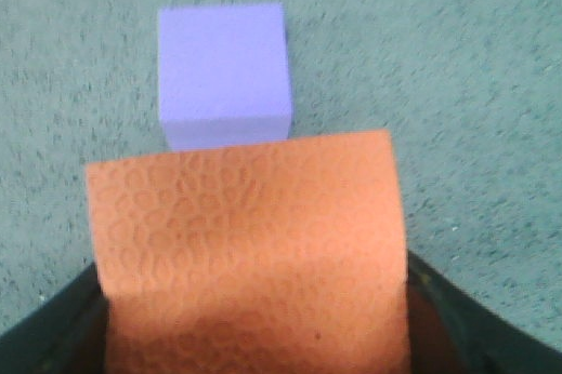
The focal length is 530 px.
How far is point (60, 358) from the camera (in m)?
0.078
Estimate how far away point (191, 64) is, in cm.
24.5
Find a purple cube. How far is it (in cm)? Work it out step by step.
Position in the image: (223, 75)
Endpoints: (159, 80), (289, 70)
Size in pixels = √((289 − 159)² + (80 − 70)²) = 130 px
Real size ≈ 6.0 cm
Distance from the camera = focal length × real size ÷ size in pixels = 530 × 6.0 ÷ 130 = 24.5 cm
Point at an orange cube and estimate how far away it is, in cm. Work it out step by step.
Position in the image: (248, 275)
Endpoints: (109, 305), (406, 288)
Size in pixels = √((406 − 109)² + (305 − 288)²) = 297 px
Real size ≈ 5.6 cm
Distance from the camera = focal length × real size ÷ size in pixels = 530 × 5.6 ÷ 297 = 10.0 cm
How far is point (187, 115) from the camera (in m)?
0.236
